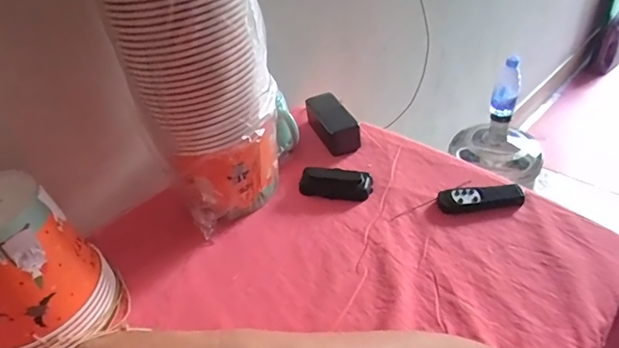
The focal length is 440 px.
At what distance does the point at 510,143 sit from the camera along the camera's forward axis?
139.0 centimetres

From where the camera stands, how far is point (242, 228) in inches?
25.01

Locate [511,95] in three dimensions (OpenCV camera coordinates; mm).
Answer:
(555, -215, 1217)

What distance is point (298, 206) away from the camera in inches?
25.75

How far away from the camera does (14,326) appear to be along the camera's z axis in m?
0.457

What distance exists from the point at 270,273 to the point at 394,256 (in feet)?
0.522

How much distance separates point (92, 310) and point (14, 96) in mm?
351

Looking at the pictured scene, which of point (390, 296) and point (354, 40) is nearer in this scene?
point (390, 296)

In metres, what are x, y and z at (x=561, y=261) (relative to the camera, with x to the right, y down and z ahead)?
(0.304, 0.105, 0.536)

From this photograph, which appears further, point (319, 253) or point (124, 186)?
point (124, 186)

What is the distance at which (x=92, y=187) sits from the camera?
68.9 cm

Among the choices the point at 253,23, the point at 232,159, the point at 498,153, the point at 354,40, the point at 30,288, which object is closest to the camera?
the point at 30,288

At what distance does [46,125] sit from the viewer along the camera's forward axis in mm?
666

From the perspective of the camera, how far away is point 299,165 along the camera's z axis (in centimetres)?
72.3

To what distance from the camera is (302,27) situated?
119.9 cm

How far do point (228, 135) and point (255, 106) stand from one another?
0.164 feet

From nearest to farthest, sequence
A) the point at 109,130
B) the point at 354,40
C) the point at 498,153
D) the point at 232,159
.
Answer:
the point at 232,159 < the point at 109,130 < the point at 354,40 < the point at 498,153

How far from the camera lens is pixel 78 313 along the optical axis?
50.3cm

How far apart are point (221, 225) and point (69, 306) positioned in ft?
0.717

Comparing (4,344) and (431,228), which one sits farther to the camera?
(431,228)

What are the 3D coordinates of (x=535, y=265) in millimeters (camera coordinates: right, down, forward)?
(274, 111, 537)

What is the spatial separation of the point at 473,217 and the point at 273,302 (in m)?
0.290

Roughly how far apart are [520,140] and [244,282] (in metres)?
1.116
